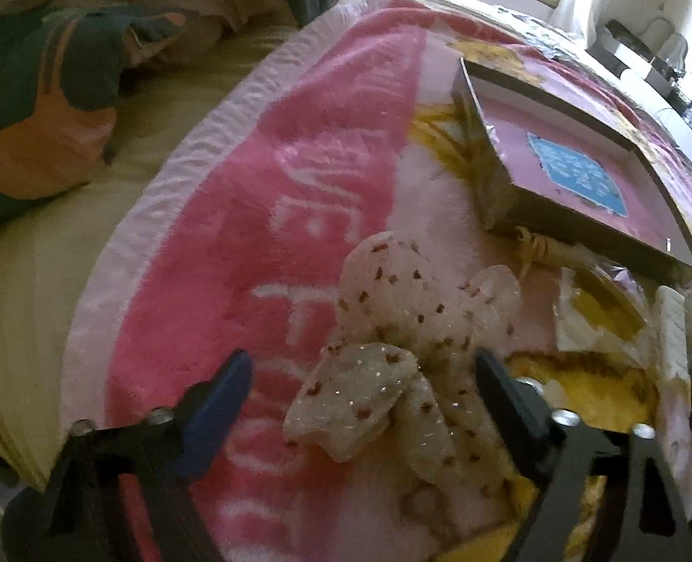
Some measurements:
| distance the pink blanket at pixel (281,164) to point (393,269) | 12 centimeters. |
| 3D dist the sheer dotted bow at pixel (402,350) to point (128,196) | 21 centimeters. |
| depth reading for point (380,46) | 32 centimeters. |
